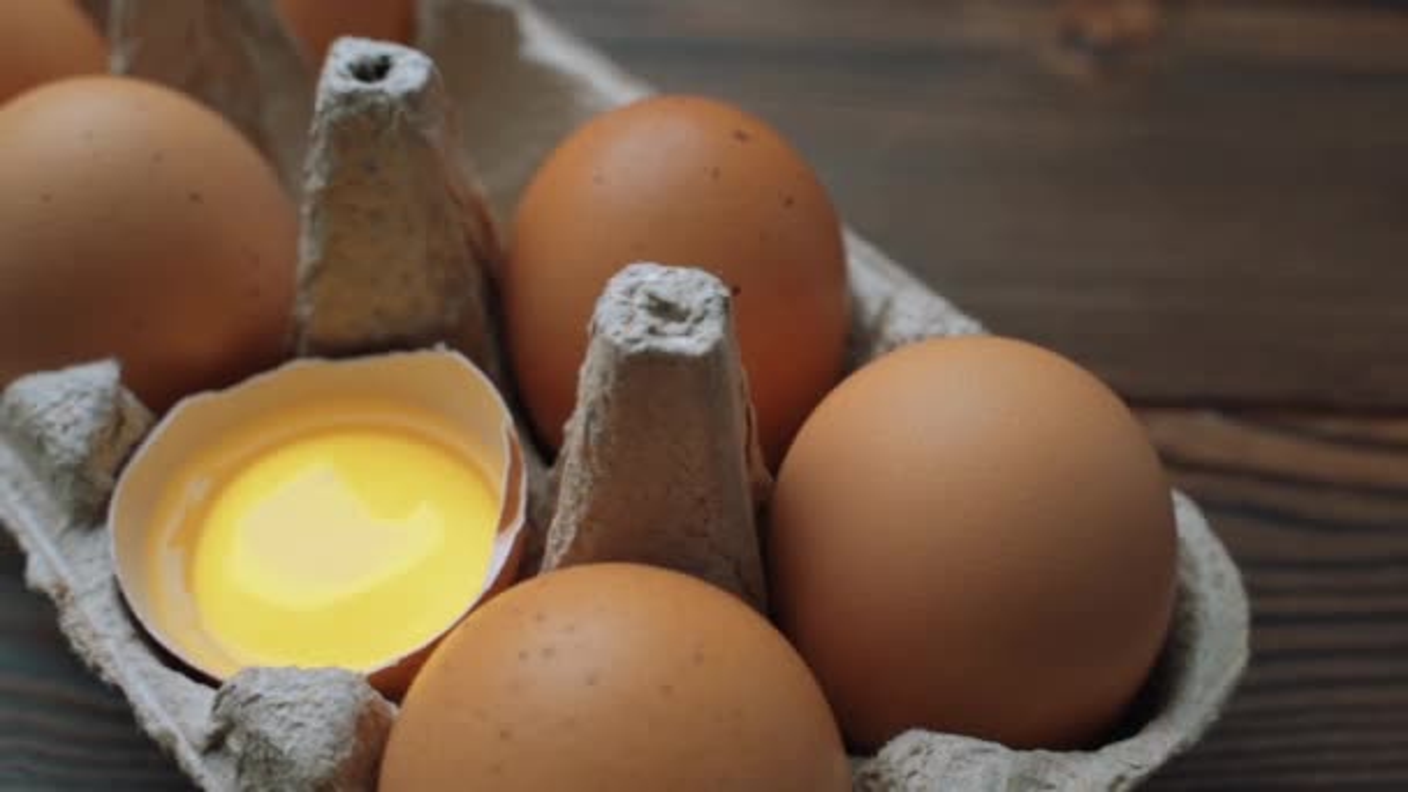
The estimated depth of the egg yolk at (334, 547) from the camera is 10 inches.
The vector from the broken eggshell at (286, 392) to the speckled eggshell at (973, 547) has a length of 3 inches.
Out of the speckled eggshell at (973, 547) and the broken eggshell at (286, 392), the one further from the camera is the broken eggshell.
